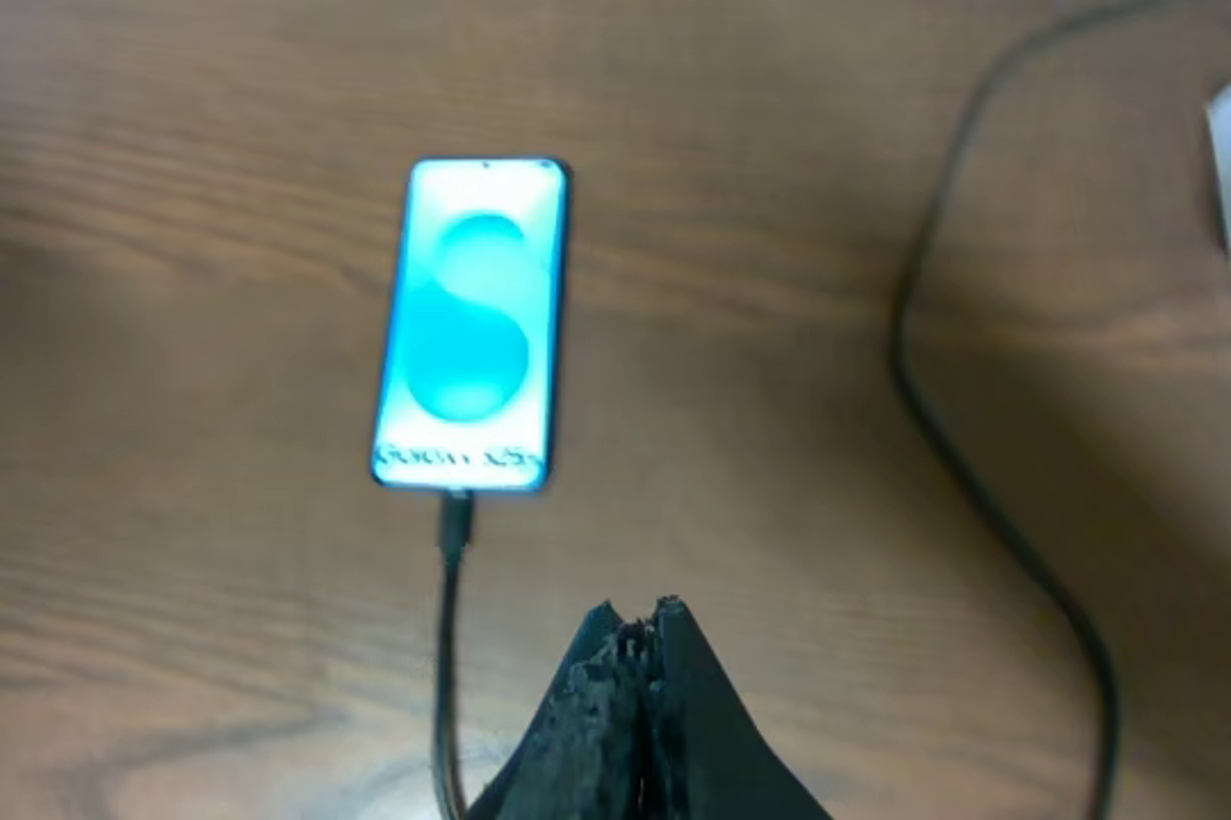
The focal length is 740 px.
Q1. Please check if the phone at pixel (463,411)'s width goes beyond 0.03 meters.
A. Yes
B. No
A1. A

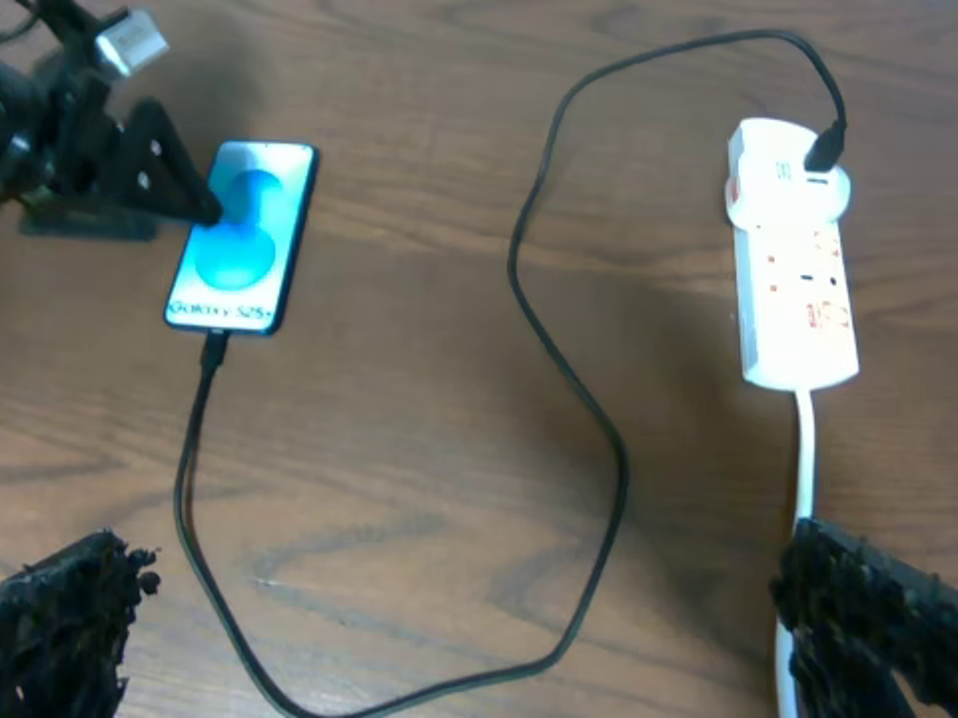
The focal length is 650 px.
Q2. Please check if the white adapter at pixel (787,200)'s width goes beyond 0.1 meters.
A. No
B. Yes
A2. A

